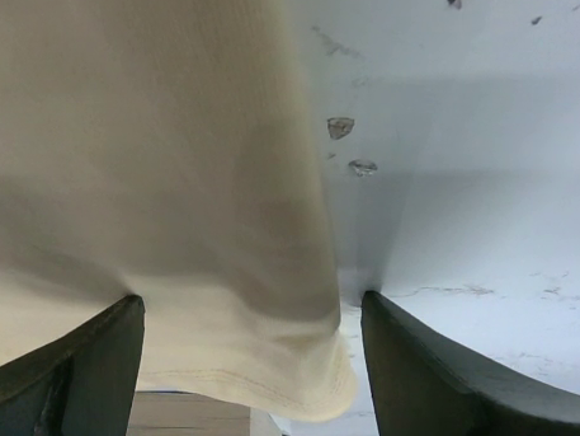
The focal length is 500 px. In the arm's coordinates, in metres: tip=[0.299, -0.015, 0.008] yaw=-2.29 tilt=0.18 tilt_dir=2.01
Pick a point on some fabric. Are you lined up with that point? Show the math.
Fabric: at (78, 127)
Going straight down, the gripper lands at: (250, 299)
Gap right in the picture: about -0.028 m
Gap up in the picture: about 0.076 m
Picture right, in the arm's axes = (cos(yaw), sin(yaw)) = (cos(-2.29), sin(-2.29)) = (-0.659, -0.752)
Picture up, in the arm's axes = (-sin(yaw), cos(yaw)) = (0.752, -0.659)
Move = gap right * picture right + gap up * picture up = -0.028 * (-0.659, -0.752) + 0.076 * (0.752, -0.659) = (0.076, -0.029) m
New position = tip + move = (0.299, -0.015) + (0.076, -0.029) = (0.375, -0.044) m
Distance to move = sqrt(0.076^2 + (-0.029)^2) = 0.081 m
Lined up (within 0.02 m)? 0.081 >= 0.02, so no
